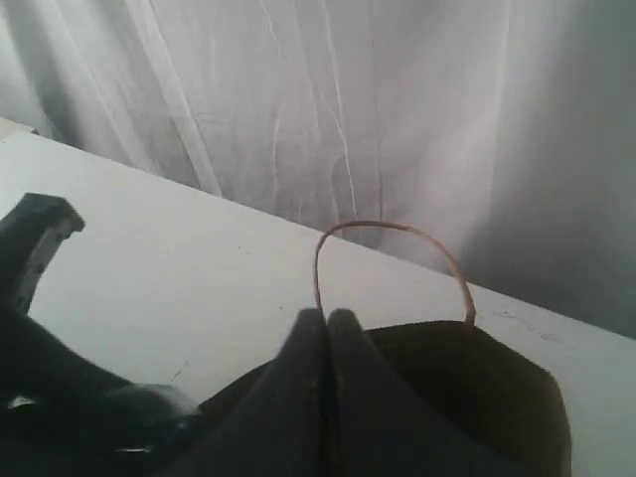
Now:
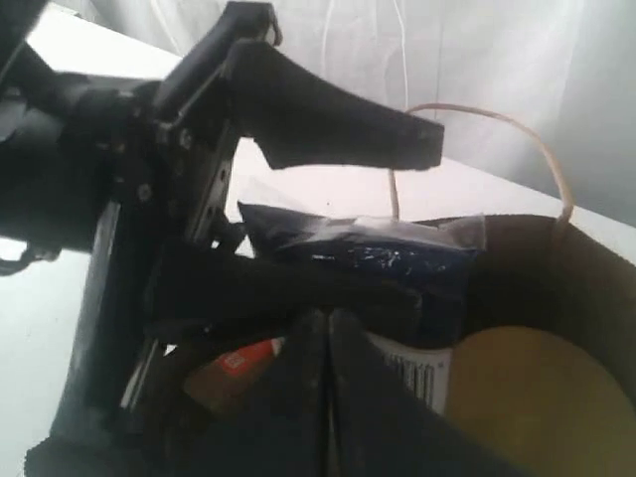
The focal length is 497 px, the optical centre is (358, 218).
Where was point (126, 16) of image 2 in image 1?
[85, 132]
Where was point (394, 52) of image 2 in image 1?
[338, 161]
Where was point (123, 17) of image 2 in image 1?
[82, 133]
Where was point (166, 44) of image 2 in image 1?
[122, 156]
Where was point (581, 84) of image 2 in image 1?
[505, 188]
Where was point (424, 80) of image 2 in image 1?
[368, 186]
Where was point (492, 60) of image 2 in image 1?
[425, 167]
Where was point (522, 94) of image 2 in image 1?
[455, 197]
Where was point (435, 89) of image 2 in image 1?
[379, 193]
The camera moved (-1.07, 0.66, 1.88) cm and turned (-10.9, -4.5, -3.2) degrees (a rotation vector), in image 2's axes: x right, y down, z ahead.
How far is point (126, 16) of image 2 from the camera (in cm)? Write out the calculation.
Match in image 1: (85, 132)
Lens distortion: too large to triangulate
Depth by eye ≈ 103.8 cm
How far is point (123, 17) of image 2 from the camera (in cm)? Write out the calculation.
Match in image 1: (82, 133)
Lens distortion: too large to triangulate
Depth by eye ≈ 104.9 cm
